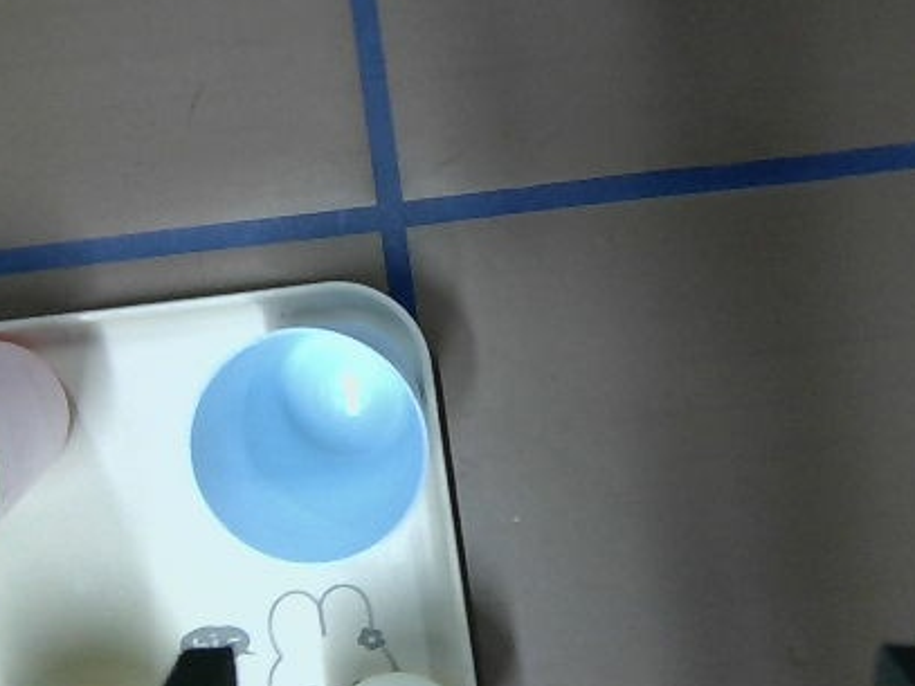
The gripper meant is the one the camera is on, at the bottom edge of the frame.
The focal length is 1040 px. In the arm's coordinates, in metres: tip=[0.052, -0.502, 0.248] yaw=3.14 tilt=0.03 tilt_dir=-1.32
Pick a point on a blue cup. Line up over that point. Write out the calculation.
Blue cup: at (306, 444)
Spot straight below the gripper: (526, 386)
Offset right in the picture ≈ -0.086 m
Offset up in the picture ≈ -0.020 m
Picture right, in the arm's axes = (cos(yaw), sin(yaw)) = (cos(3.14), sin(3.14)) = (-1.000, 0.002)
Picture up, in the arm's axes = (-sin(yaw), cos(yaw)) = (-0.002, -1.000)
Move = offset right · picture right + offset up · picture up = -0.086 · (-1.000, 0.002) + (-0.020) · (-0.002, -1.000) = (0.086, 0.020) m
Goal = tip + move = (0.052, -0.502) + (0.086, 0.020) = (0.138, -0.482) m
Distance to move = √(0.086² + 0.020²) = 0.088 m
Already lined up (within 0.02 m)? 0.088 ≥ 0.02, so no
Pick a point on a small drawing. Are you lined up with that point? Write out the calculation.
Small drawing: at (313, 682)
Spot straight below the gripper: (526, 386)
Offset right in the picture ≈ -0.090 m
Offset up in the picture ≈ -0.121 m
Picture right, in the arm's axes = (cos(yaw), sin(yaw)) = (cos(3.14), sin(3.14)) = (-1.000, 0.002)
Picture up, in the arm's axes = (-sin(yaw), cos(yaw)) = (-0.002, -1.000)
Move = offset right · picture right + offset up · picture up = -0.090 · (-1.000, 0.002) + (-0.121) · (-0.002, -1.000) = (0.090, 0.121) m
Goal = tip + move = (0.052, -0.502) + (0.090, 0.121) = (0.142, -0.381) m
Distance to move = √(0.090² + 0.121²) = 0.151 m
Lined up (within 0.02 m)? 0.151 ≥ 0.02, so no
